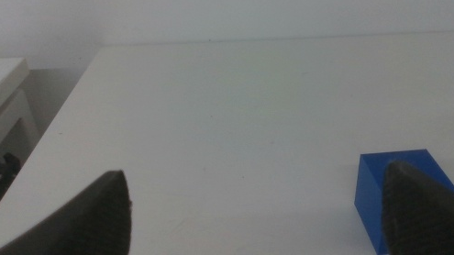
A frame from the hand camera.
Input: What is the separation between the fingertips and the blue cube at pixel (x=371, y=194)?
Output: 20.1 cm
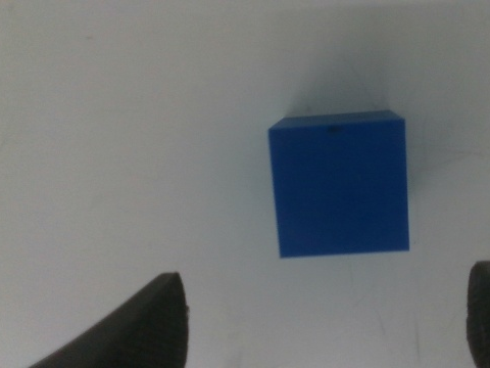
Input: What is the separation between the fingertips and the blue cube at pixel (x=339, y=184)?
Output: 5.7 cm
